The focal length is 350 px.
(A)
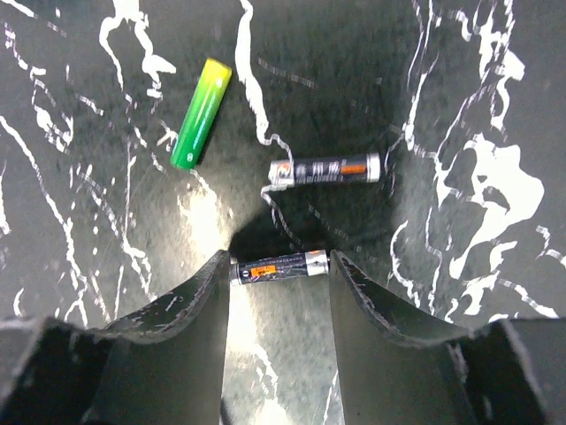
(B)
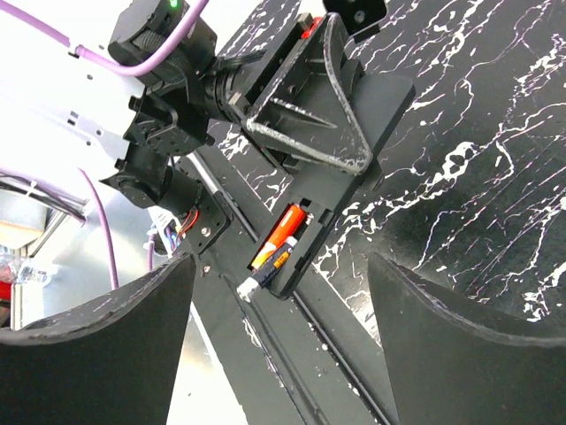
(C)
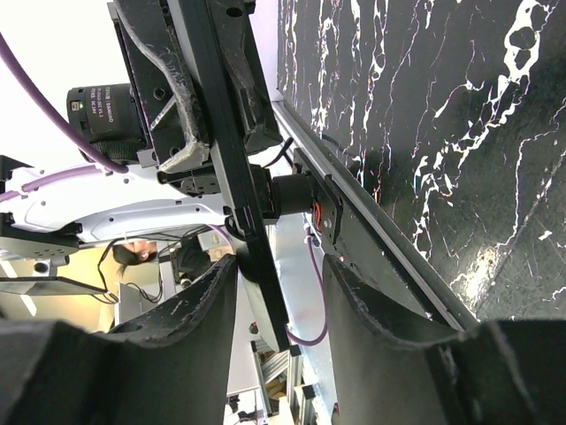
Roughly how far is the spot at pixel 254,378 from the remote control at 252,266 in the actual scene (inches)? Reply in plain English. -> A string stretched from the spot at pixel 254,378 to the remote control at 252,266 would measure 88.0 inches.
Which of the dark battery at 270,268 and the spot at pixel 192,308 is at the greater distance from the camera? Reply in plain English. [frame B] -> Out of the dark battery at 270,268 and the spot at pixel 192,308, the one further from the camera is the spot at pixel 192,308.
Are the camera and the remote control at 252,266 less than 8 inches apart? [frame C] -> Yep
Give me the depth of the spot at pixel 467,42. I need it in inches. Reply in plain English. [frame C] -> The depth at the spot at pixel 467,42 is 9.0 inches.
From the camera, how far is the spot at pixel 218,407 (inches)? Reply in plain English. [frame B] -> The camera is separated from the spot at pixel 218,407 by 15.3 inches.
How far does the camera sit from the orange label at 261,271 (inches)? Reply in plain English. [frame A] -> The estimated depth of the orange label at 261,271 from the camera is 5.8 inches.
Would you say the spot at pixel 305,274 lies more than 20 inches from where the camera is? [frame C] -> Yep
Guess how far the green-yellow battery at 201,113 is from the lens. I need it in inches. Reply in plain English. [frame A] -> The picture puts the green-yellow battery at 201,113 at a depth of 5.2 inches.
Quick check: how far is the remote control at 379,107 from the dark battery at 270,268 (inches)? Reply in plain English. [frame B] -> The actual distance between the remote control at 379,107 and the dark battery at 270,268 is close to 4.5 inches.
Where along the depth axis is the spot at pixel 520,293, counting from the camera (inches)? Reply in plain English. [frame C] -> Measured from the camera, the spot at pixel 520,293 is 8.5 inches away.
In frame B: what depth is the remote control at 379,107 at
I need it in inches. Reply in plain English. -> The range from the camera to the remote control at 379,107 is 8.0 inches.
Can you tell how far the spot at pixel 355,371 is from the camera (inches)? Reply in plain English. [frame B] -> The z-distance from the camera to the spot at pixel 355,371 is 12.9 inches.
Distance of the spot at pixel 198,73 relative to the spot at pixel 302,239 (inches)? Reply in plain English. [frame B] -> The distance separating the spot at pixel 302,239 and the spot at pixel 198,73 is roughly 6.6 inches.
